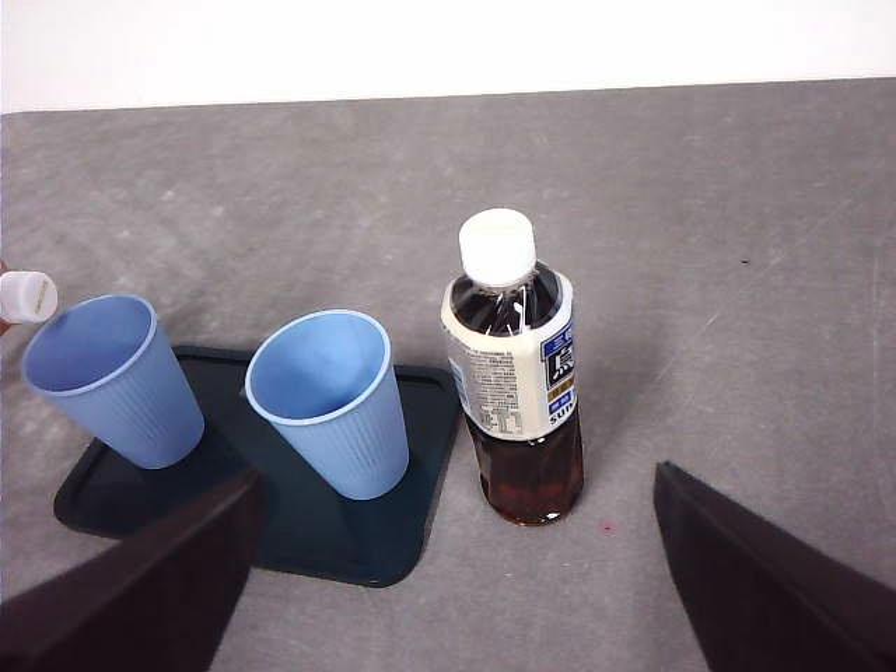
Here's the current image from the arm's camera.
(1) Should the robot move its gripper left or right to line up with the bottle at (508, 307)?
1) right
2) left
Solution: 1) right
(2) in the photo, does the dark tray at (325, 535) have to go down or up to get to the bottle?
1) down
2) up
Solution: 2) up
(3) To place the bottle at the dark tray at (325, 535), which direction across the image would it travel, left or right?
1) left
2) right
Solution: 1) left
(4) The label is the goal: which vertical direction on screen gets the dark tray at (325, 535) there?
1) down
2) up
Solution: 2) up
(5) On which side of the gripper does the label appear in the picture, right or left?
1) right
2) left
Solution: 1) right
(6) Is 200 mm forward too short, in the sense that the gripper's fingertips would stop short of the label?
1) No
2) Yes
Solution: 1) No
